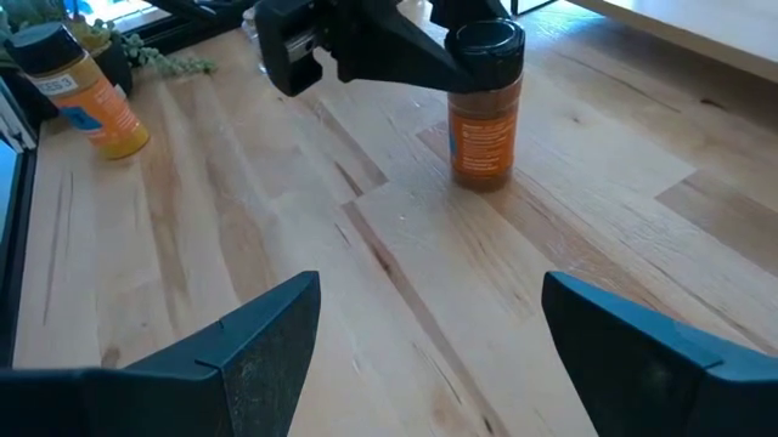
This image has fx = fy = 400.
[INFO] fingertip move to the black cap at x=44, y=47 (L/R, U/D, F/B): Left 286 mm, up 75 mm, forward 237 mm
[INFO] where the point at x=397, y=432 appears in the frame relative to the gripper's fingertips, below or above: Below
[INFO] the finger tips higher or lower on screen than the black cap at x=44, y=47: Lower
